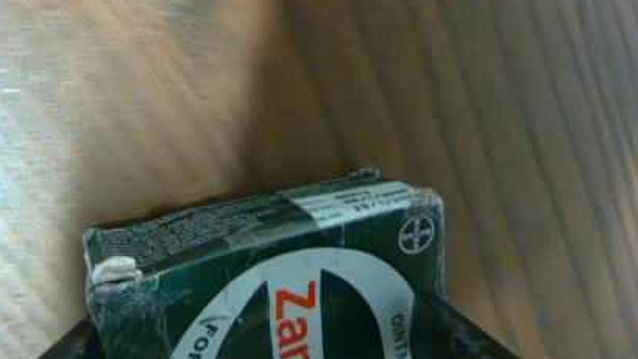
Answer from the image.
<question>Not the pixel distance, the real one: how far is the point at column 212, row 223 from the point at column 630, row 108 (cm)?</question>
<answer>12.7 centimeters</answer>
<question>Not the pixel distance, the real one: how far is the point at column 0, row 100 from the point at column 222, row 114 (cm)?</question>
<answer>4.0 centimeters</answer>
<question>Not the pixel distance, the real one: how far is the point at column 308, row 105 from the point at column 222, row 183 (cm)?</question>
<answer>2.4 centimeters</answer>
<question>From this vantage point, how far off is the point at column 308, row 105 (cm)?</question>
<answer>10.6 centimeters</answer>
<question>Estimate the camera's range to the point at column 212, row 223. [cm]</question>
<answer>8.6 centimeters</answer>
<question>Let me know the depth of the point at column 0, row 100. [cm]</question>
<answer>7.9 centimeters</answer>
